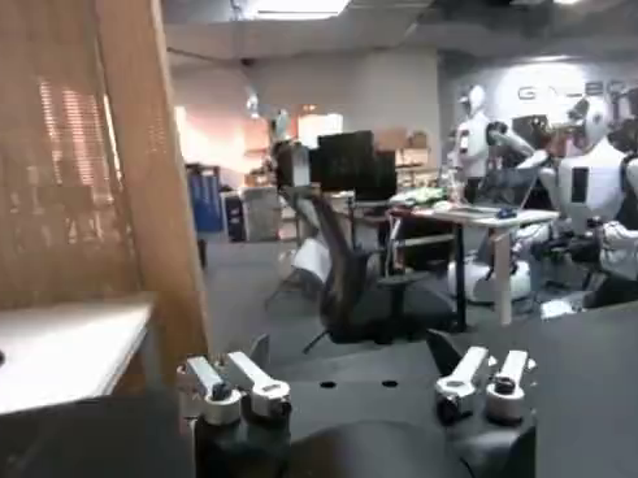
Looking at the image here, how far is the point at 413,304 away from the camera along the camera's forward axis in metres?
1.81

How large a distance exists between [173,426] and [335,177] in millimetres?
2287

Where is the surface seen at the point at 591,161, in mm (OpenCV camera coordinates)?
(1232, -349, 1891)

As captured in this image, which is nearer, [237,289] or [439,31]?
[237,289]

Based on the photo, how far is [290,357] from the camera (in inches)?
105.51

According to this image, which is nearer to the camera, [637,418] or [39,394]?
[637,418]

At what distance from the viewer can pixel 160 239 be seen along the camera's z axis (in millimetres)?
1200

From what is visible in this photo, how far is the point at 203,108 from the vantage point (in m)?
6.05

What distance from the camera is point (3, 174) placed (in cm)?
125.4

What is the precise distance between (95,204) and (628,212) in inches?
82.15

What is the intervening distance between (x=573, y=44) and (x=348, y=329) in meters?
6.03

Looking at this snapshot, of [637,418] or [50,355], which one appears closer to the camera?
[637,418]

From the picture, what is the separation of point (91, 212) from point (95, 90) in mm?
357

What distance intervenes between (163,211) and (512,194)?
158.8cm

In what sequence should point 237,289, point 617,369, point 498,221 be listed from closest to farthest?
point 617,369 < point 498,221 < point 237,289

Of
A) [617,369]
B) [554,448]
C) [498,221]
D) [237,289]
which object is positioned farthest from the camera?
[237,289]

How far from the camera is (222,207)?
643.0cm

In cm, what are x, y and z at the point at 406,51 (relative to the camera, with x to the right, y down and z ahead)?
(120.3, -258.8, 586.5)

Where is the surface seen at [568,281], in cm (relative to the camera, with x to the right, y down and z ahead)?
(181.4, 30.7, 305.2)

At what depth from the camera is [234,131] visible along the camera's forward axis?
612.4 cm

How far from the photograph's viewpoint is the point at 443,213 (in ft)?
6.81

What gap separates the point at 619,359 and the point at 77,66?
4.714 ft

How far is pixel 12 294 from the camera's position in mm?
1301
